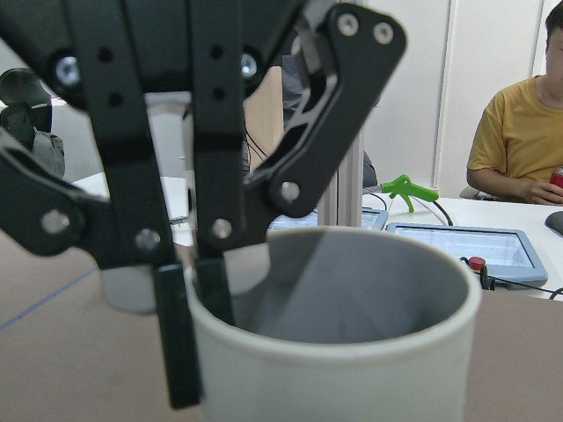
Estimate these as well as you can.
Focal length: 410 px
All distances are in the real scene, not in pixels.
| Euclidean pixel (113, 377)–pixel (208, 243) | 17 inches. |
| lens-to-pixel (113, 377) distance | 18 inches. |
| farther from viewpoint pixel (533, 312) vs pixel (442, 214) | Pixel (442, 214). |
| viewer distance to pixel (208, 243) | 4 inches. |
| farther item, pixel (515, 110) vs pixel (248, 284) | Pixel (515, 110). |
| estimated 3D distance, pixel (439, 145) to pixel (515, 110) | 36 inches. |
